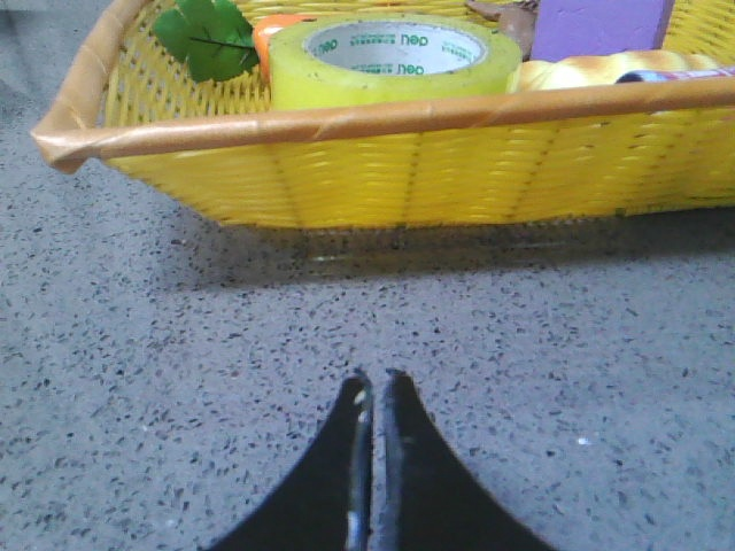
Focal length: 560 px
In camera coordinates, the purple box at (x=603, y=26) has a depth of 29.4 centimeters.
In camera coordinates, the tape at (x=386, y=56) has a depth of 29.2 centimeters.
In camera coordinates, the yellow basket at (x=379, y=155) has a depth of 17.8 centimeters.
In camera coordinates, the green leaf at (x=206, y=33) has a depth of 31.2 centimeters.
The lateral and vertical move bringing the gripper in line with the yellow basket at (x=379, y=155) is 0.3 centimeters to the right and 4.0 centimeters up.
Centering the tool tip on the purple box at (x=603, y=26) calls for a sideways translation of 12.3 centimeters to the right.
Seen from the wrist camera, the tape at (x=386, y=56) is offset from the fingertips by 1.0 centimeters to the right.
